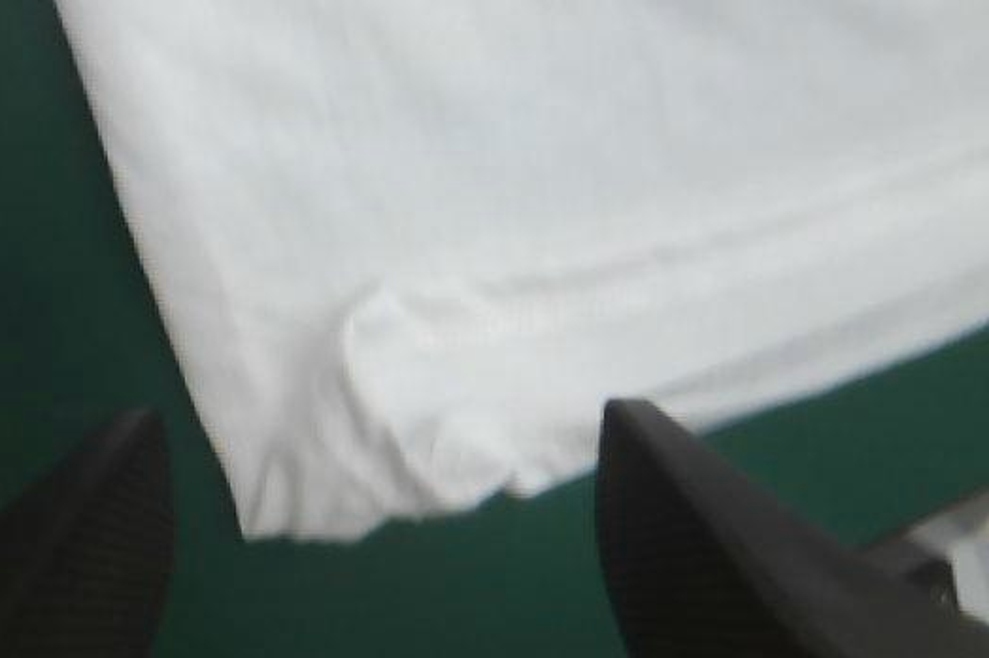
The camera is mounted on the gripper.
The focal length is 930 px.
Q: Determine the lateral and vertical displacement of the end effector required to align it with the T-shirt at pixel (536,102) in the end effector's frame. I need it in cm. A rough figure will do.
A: 4 centimetres right, 2 centimetres up
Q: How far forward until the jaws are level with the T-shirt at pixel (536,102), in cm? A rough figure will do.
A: 13 centimetres
